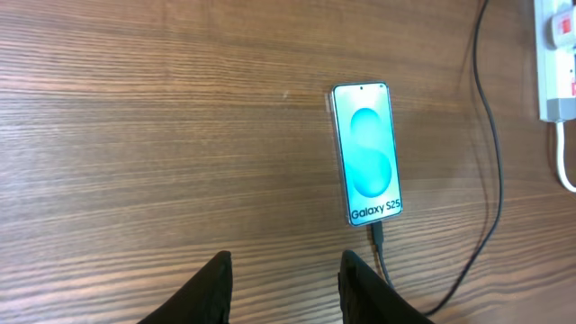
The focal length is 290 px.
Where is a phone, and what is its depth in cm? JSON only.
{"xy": [361, 99], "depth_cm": 30.2}
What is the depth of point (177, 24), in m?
0.242
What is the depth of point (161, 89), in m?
0.237
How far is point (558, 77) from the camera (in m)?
0.414
